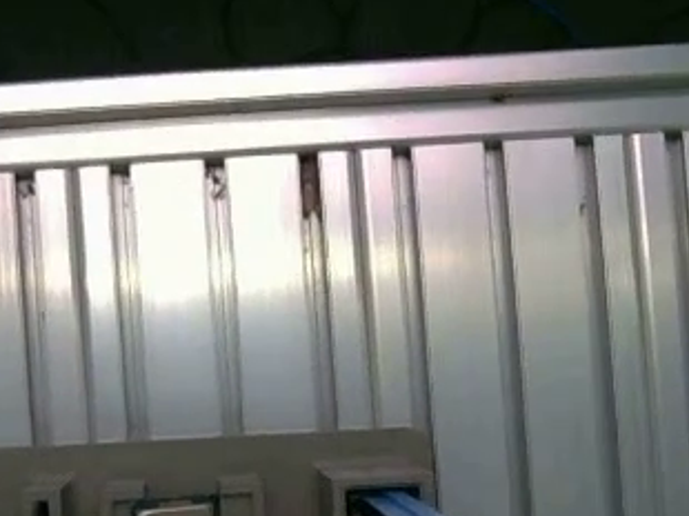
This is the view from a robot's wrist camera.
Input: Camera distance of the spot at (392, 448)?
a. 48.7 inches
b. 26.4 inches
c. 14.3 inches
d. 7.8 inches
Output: c.
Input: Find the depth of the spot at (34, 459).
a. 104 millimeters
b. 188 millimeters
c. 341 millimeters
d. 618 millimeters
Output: c.
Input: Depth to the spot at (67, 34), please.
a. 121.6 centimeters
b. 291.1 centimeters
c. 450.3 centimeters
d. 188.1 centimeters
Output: a.
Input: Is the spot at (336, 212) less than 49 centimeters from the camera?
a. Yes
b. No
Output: a.
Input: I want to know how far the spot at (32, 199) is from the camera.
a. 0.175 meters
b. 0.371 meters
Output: b.
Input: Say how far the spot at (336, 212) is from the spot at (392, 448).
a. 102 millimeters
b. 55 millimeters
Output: a.
